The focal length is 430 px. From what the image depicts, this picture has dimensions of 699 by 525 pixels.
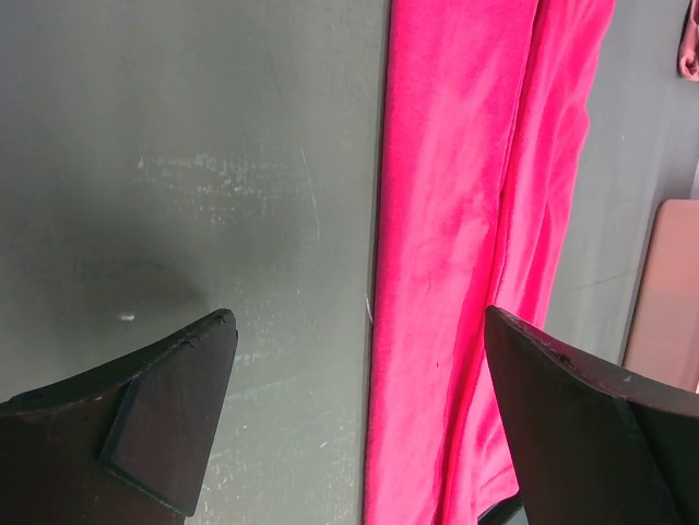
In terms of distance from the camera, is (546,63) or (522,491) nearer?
(522,491)

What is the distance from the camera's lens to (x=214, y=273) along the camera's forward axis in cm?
15.6

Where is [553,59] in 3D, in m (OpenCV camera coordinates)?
(0.121, -0.124, 0.257)

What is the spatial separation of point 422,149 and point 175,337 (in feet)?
0.474

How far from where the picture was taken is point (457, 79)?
0.700 ft

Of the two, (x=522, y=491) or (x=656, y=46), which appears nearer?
(x=522, y=491)

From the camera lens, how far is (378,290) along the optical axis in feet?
0.704

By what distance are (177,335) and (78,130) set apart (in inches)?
2.54

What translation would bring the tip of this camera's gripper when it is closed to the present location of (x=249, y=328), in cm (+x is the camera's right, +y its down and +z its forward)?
(-4.3, 0.7, 2.2)

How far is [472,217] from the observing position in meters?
0.248

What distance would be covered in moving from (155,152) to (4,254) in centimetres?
5.0

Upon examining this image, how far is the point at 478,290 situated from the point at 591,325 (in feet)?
0.876

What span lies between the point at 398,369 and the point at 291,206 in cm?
11.2

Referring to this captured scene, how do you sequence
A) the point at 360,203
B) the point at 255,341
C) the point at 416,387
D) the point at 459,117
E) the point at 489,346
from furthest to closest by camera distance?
the point at 416,387
the point at 459,117
the point at 360,203
the point at 255,341
the point at 489,346

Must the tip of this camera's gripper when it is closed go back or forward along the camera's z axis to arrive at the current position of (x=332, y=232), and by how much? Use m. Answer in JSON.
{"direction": "forward", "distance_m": 0.040}

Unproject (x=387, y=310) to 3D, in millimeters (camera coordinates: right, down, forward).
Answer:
(16, 24, 217)

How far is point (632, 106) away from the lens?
40.9cm

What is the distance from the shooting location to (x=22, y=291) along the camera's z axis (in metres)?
0.118

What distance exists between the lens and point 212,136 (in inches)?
5.71

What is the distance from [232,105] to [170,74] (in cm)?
2.2

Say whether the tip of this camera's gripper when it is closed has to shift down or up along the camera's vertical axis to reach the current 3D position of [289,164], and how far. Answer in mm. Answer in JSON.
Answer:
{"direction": "up", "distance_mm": 58}

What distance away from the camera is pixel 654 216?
1.770 feet

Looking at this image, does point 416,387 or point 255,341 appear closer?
point 255,341

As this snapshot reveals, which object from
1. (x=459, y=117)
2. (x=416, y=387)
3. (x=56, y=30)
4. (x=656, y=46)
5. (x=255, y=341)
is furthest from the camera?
(x=656, y=46)

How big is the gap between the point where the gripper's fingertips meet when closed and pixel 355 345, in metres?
0.069

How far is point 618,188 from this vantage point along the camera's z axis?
16.87 inches

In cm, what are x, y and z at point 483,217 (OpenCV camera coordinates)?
(7.6, -2.7, 25.4)
